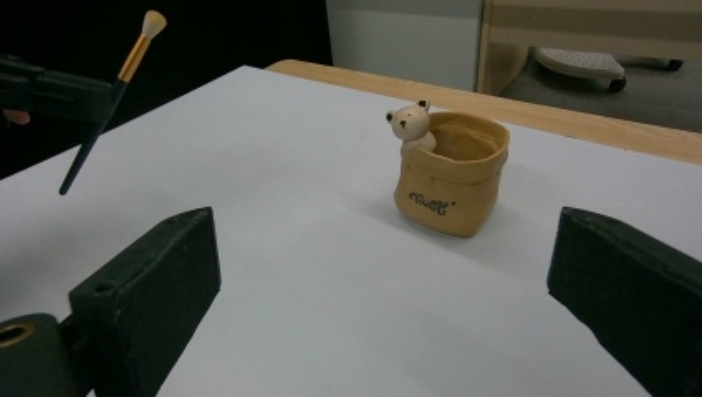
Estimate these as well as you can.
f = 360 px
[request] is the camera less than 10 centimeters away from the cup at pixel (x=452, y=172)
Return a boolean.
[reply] False
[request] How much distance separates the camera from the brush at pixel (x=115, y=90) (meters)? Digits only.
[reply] 0.251
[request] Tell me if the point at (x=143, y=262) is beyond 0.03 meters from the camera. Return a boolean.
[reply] True
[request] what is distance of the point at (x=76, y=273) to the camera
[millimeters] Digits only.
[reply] 315
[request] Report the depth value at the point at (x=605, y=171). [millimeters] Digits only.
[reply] 327
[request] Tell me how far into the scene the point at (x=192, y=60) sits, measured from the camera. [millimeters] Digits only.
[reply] 1272
